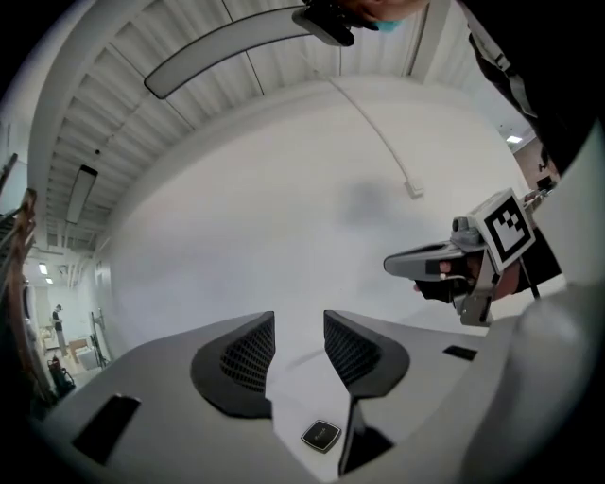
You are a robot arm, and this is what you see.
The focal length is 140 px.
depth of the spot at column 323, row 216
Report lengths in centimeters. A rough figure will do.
65cm.

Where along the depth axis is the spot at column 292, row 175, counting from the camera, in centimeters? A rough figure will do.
70cm.

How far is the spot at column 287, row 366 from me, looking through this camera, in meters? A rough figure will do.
0.57m.

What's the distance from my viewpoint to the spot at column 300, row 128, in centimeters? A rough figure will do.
74cm.

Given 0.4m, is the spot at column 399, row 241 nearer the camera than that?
No.

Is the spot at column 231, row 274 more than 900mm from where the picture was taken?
No.

